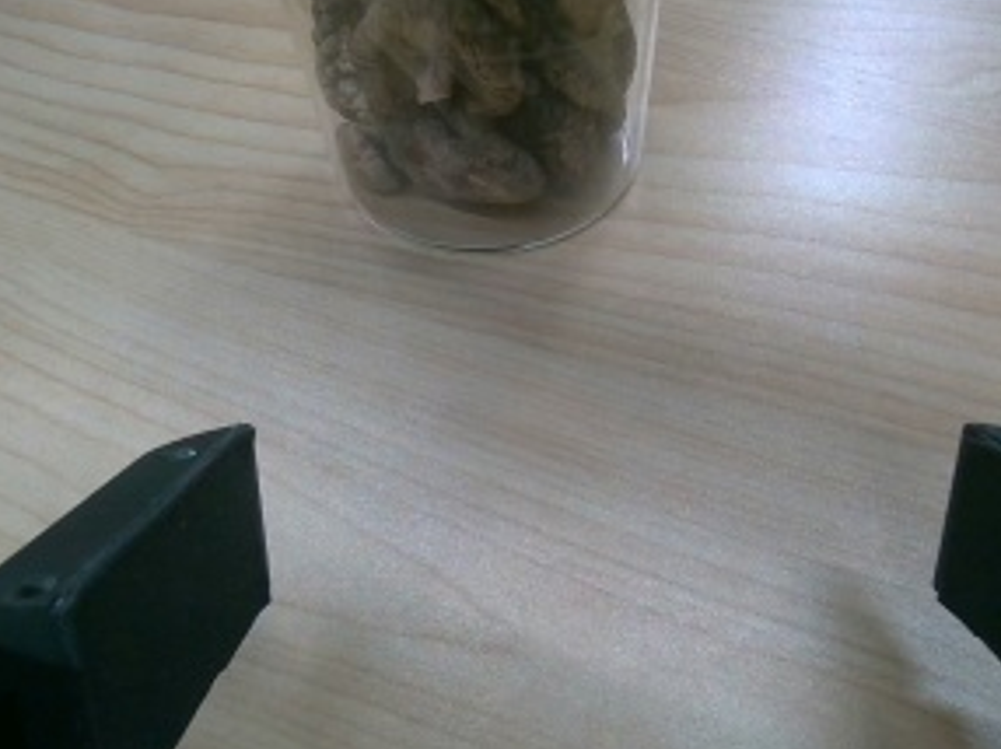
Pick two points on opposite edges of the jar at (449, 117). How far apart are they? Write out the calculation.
Physical size ≈ 5.9 cm
Edge pixels: (320, 117), (642, 117)
Size in pixels = 642 - 320 = 322 px
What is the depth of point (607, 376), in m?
0.131
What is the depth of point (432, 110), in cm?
12.4
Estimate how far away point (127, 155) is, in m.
0.165
